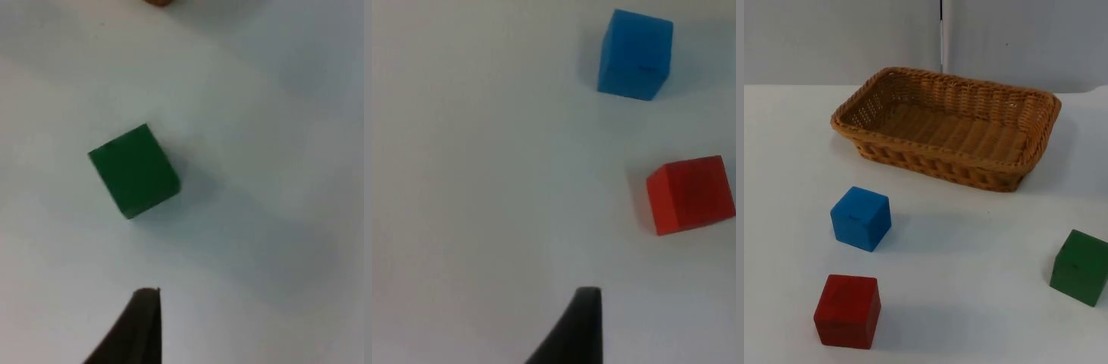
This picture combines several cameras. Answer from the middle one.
Q1. Before the grasp: does the red cube at (691, 194) fit within a 10 cm grip aperture?
A1. Yes

Q2. Work out how far the red cube at (691, 194) is from the camera's viewpoint.
A2. 34 cm

